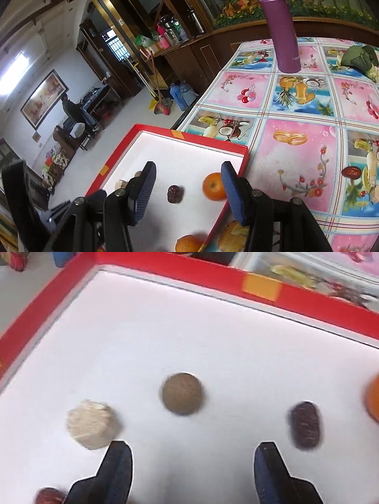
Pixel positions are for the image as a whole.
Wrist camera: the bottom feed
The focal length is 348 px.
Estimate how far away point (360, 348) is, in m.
0.225
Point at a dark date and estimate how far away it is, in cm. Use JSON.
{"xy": [306, 425], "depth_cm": 17.3}
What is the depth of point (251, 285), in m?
0.235
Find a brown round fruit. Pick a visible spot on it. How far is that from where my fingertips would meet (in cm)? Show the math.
Where the fingertips would meet: pixel (192, 451), depth ≈ 13.1 cm
Brown round fruit: pixel (182, 394), depth ≈ 18.1 cm
Forward = object depth − fingertip depth = 18.1 − 13.1 = 5.0 cm
Right of the fingertips ≈ -0.5 cm
Down from the fingertips ≈ -1.7 cm
Straight-line distance = √(forward² + right² + down²) = √(5.0² + (-0.5)² + (-1.7)²) = 5.3 cm
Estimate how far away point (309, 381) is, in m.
0.208
